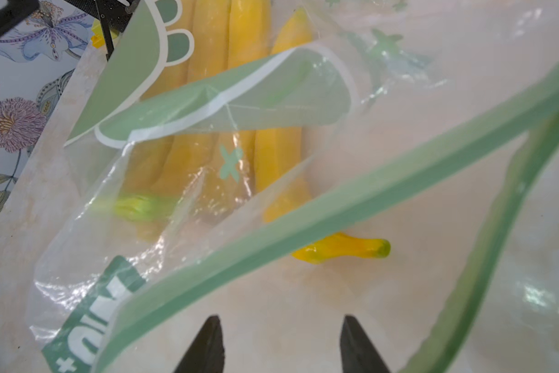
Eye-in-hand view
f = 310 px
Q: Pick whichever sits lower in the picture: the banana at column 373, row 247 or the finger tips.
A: The finger tips are lower in the picture.
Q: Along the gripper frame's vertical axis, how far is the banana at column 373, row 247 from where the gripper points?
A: Move the gripper 36 millimeters down.
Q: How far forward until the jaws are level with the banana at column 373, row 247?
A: Roughly 81 millimeters ahead of the tips.
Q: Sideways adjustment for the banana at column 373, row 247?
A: About 51 millimeters right, I think.
